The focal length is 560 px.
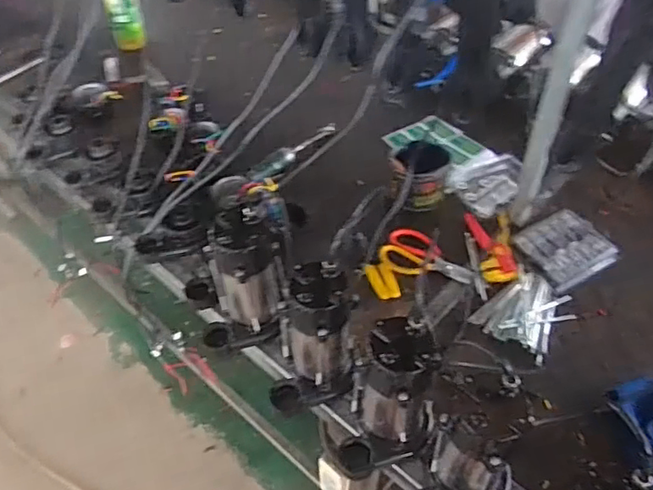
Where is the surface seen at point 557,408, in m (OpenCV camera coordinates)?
(0.375, 0.265, 0.904)

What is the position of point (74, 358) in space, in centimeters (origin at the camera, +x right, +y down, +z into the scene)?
(-82.5, 37.1, 182.7)

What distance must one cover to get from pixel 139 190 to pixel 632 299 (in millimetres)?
997

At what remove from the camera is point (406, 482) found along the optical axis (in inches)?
32.77

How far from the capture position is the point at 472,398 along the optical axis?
2.150 ft

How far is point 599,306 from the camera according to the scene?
1003 millimetres

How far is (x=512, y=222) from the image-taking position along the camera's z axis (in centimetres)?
115.5

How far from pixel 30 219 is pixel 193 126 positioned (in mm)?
1237

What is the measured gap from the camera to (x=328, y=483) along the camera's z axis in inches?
41.23

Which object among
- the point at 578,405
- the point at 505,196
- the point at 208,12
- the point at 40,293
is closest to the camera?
the point at 578,405

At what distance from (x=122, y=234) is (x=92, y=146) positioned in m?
0.26

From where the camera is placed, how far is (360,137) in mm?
1389

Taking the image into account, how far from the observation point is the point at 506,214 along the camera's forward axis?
1187mm

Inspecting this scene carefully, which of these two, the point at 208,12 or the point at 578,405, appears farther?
the point at 208,12

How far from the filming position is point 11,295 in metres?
1.96

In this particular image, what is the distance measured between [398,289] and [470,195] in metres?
0.31

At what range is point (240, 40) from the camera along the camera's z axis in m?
1.56

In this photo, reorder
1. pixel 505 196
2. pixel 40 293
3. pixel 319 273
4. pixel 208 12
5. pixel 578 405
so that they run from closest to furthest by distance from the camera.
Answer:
pixel 319 273 → pixel 578 405 → pixel 505 196 → pixel 208 12 → pixel 40 293

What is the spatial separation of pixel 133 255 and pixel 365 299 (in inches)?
18.77

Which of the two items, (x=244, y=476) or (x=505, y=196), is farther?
(x=244, y=476)

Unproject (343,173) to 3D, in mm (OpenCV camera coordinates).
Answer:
(44, -186, 1439)

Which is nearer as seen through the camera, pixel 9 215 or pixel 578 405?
pixel 578 405

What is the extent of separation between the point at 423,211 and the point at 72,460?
131.7cm
